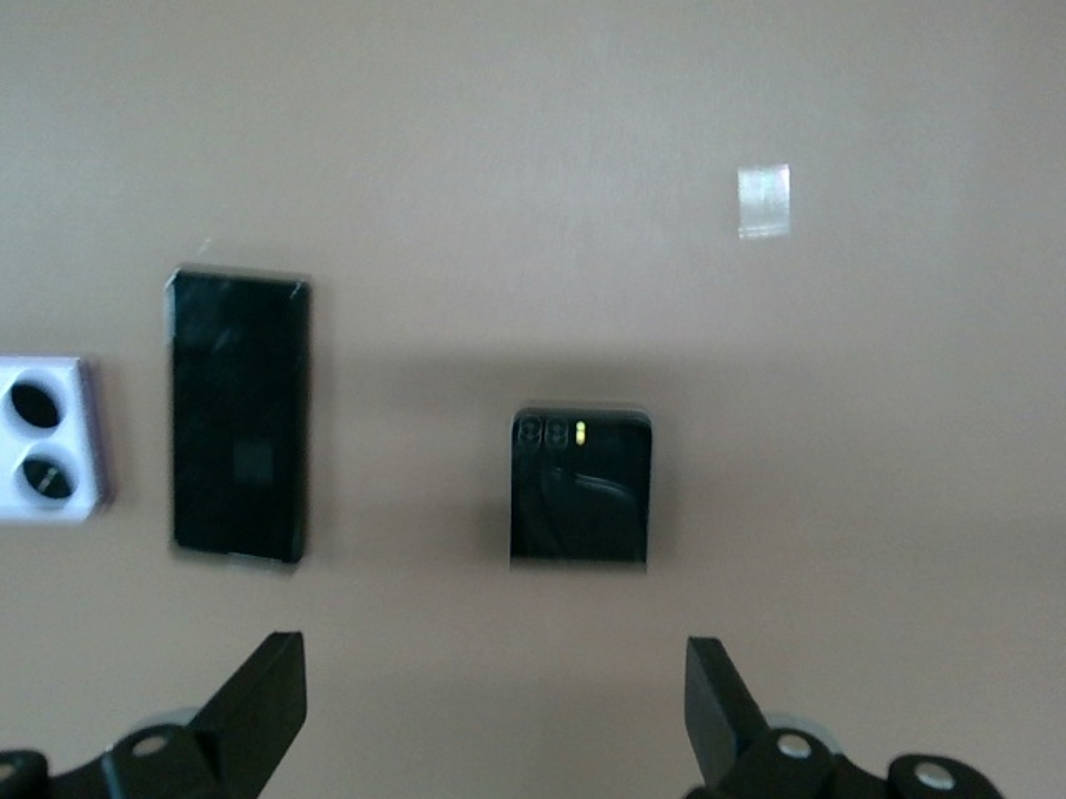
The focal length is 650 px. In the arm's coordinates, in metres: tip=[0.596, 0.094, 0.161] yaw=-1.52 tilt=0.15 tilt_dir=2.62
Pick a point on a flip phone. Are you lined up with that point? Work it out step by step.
Flip phone: pixel (580, 486)
Spot straight below the gripper: (543, 464)
Offset right in the image ≈ 0.017 m
Offset up in the image ≈ -0.011 m
Image right, in the arm's axes = (cos(yaw), sin(yaw)) = (cos(-1.52), sin(-1.52)) = (0.051, -0.999)
Image up, in the arm's axes = (-sin(yaw), cos(yaw)) = (0.999, 0.051)
Move = offset right · image right + offset up · image up = 0.017 · (0.051, -0.999) + (-0.011) · (0.999, 0.051) = (-0.010, -0.018) m
Target = tip + move = (0.596, 0.094) + (-0.010, -0.018) = (0.586, 0.076) m
Length of the move = √((-0.010)² + (-0.018)²) = 0.021 m
Lined up (within 0.02 m)? 0.021 ≥ 0.02, so no
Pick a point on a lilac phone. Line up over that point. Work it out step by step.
Lilac phone: pixel (50, 463)
Spot straight below the gripper: (543, 464)
Offset right in the image ≈ -0.264 m
Offset up in the image ≈ -0.001 m
Image right, in the arm's axes = (cos(yaw), sin(yaw)) = (cos(-1.52), sin(-1.52)) = (0.051, -0.999)
Image up, in the arm's axes = (-sin(yaw), cos(yaw)) = (0.999, 0.051)
Move = offset right · image right + offset up · image up = -0.264 · (0.051, -0.999) + (-0.001) · (0.999, 0.051) = (-0.014, 0.264) m
Target = tip + move = (0.596, 0.094) + (-0.014, 0.264) = (0.582, 0.358) m
Length of the move = √((-0.014)² + 0.264²) = 0.264 m
Lined up before the move (within 0.02 m)? 0.264 ≥ 0.02, so no
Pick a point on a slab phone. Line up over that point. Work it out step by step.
Slab phone: pixel (239, 416)
Spot straight below the gripper: (543, 464)
Offset right in the image ≈ -0.158 m
Offset up in the image ≈ 0.023 m
Image right, in the arm's axes = (cos(yaw), sin(yaw)) = (cos(-1.52), sin(-1.52)) = (0.051, -0.999)
Image up, in the arm's axes = (-sin(yaw), cos(yaw)) = (0.999, 0.051)
Move = offset right · image right + offset up · image up = -0.158 · (0.051, -0.999) + 0.023 · (0.999, 0.051) = (0.015, 0.159) m
Target = tip + move = (0.596, 0.094) + (0.015, 0.159) = (0.611, 0.253) m
Length of the move = √(0.015² + 0.159²) = 0.160 m
Lined up before the move (within 0.02 m)? 0.160 ≥ 0.02, so no
